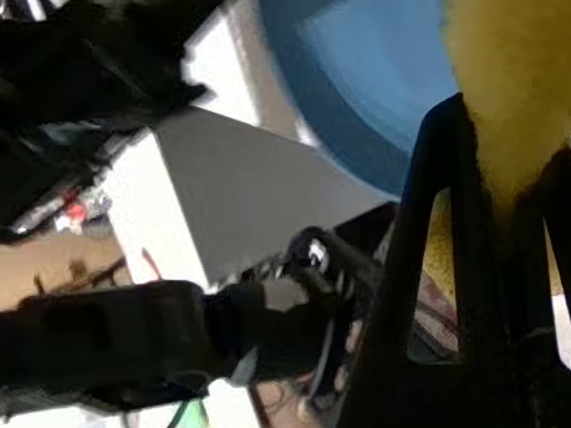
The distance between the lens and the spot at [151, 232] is 146 cm.
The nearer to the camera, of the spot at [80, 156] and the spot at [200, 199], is the spot at [80, 156].
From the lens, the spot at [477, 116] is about 10 cm away.
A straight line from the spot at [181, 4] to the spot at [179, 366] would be 29 cm long.
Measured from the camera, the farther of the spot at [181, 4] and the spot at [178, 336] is the spot at [178, 336].
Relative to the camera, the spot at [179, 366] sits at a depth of 60 cm.
